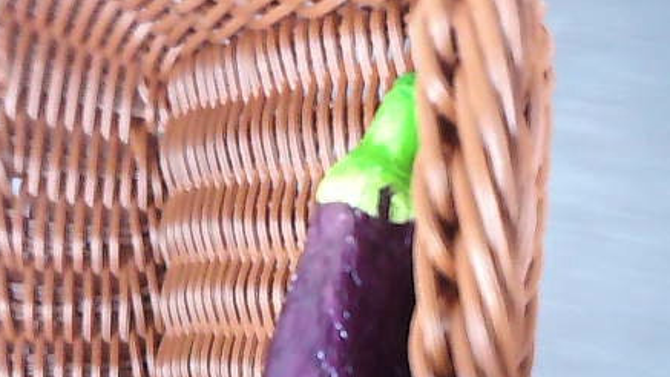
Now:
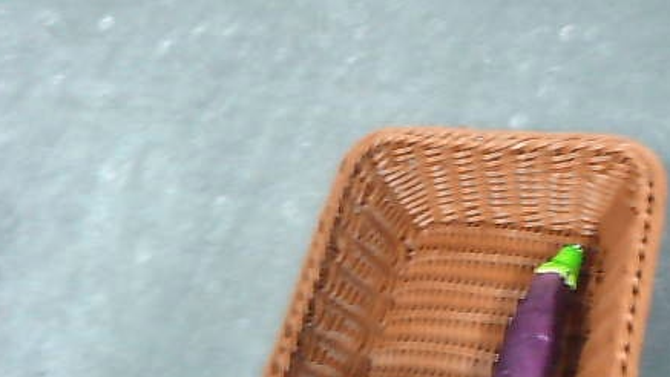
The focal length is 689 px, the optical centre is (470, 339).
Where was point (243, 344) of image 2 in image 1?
out of view
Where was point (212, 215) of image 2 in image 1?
hidden
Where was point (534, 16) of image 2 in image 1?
out of view
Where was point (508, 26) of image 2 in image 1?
out of view
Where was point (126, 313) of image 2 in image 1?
out of view
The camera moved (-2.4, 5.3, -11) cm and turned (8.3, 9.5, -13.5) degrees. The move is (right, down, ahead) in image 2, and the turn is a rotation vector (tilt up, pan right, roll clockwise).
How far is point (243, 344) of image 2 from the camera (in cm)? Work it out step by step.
Same point in image 1: out of view, so can't triangulate
Estimated depth ≈ 45.2 cm
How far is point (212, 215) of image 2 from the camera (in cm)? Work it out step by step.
Same point in image 1: hidden, so can't triangulate
Estimated depth ≈ 50.0 cm
